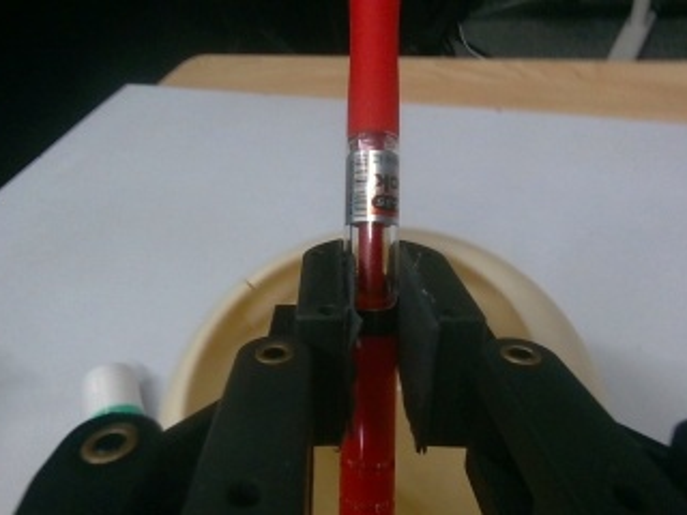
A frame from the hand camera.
How far away does the pen @ 374,162 sit from the point where this was shot? Answer in metres. A rough figure will do. Number only.
0.09
Can you tell if pixel 441,230 is more than 0.3 m away from the camera?
no
How far does the holder @ 516,290 lie from the point of view of this shot? Answer in metres. A rough figure will do. Number only.
0.11
Taking pixel 531,86 as the reference, how far behind it is pixel 166,95 in depth? Answer in metres. A rough figure will do. Number only.
0.10
